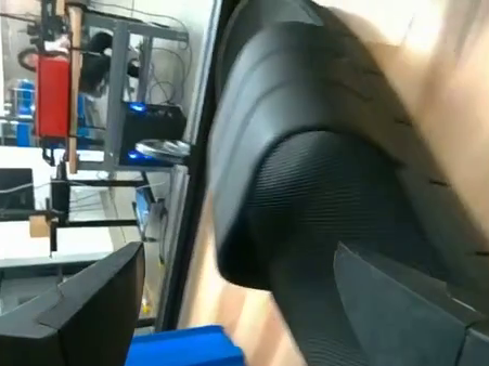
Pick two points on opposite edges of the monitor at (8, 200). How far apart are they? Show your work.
True size ≈ 40.9 cm
Endpoints: (7, 168), (10, 220)
Size in pixels = √((10 - 7)² + (220 - 168)²) = 52 px
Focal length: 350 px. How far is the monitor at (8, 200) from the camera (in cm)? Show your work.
Distance from the camera = focal length · true size / size in pixels = 350 · 40.9 / 52 = 275.3 cm
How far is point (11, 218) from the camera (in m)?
2.763
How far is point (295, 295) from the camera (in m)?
0.136
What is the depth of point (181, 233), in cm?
32.5
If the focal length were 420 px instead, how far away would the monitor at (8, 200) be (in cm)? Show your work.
Distance from the camera = focal length · true size / size in pixels = 420 · 40.9 / 52 = 330.3 cm
